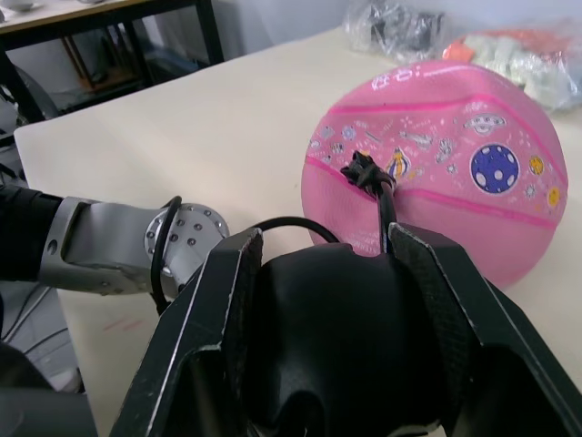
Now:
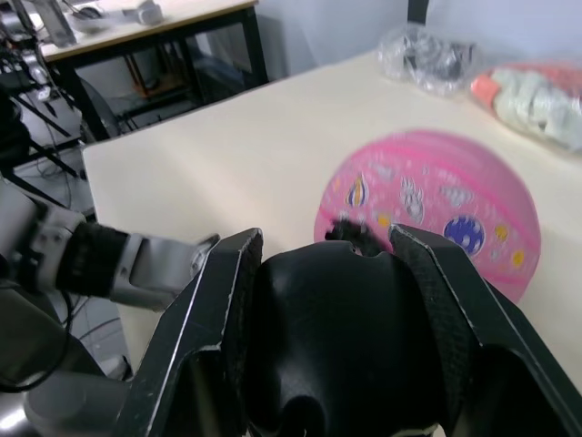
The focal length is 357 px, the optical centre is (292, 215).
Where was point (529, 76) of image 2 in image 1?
[503, 41]
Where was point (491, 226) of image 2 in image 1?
[526, 157]
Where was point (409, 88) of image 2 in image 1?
[379, 61]
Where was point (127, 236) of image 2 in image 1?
[59, 200]
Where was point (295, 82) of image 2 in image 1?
[257, 57]
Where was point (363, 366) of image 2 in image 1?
on the gripper
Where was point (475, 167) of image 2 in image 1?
[498, 89]
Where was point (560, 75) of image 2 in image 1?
[532, 39]
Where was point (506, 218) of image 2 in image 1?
[540, 147]
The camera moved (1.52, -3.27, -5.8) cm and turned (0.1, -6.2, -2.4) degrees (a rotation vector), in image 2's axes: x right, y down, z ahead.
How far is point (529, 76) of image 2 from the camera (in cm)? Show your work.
Same point in image 1: (503, 41)
Lens distortion: small
Corrected for the turn = (503, 41) rotated by (-0.1, 6.2, 2.4) degrees = (567, 39)
Parallax in x = 567 - 529 = 38 px
Pixels from centre = 567 - 292 = 275 px
Depth = (focal length · move right - pixels from centre · move ahead) / parallax = (357 · 1.52 - 275 · (-5.8)) / 38 = (542.64 - (-1595)) / 38 = 2137.64 / 38 = 56.3 cm
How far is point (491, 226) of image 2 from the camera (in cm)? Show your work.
Same point in image 1: (526, 157)
Lens distortion: small
Corrected for the turn = (526, 157) rotated by (-0.1, 6.2, 2.4) degrees = (588, 164)
Parallax in x = 588 - 491 = 97 px
Pixels from centre = 588 - 292 = 296 px
Depth = (focal length · move right - pixels from centre · move ahead) / parallax = (357 · 1.52 - 296 · (-5.8)) / 97 = (542.64 - (-1716.8)) / 97 = 2259.44 / 97 = 23.3 cm
